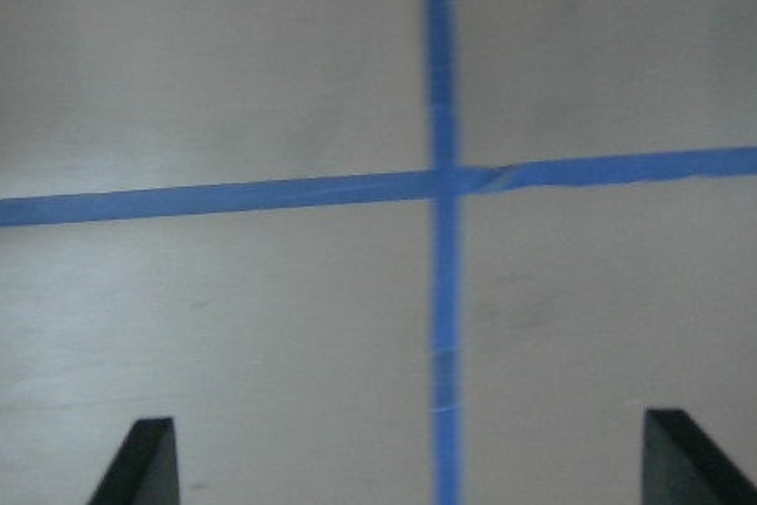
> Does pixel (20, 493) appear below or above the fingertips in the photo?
below
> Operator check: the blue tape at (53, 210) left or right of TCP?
left
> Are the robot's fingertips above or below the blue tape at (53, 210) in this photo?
below
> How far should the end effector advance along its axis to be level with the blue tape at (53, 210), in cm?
10.8
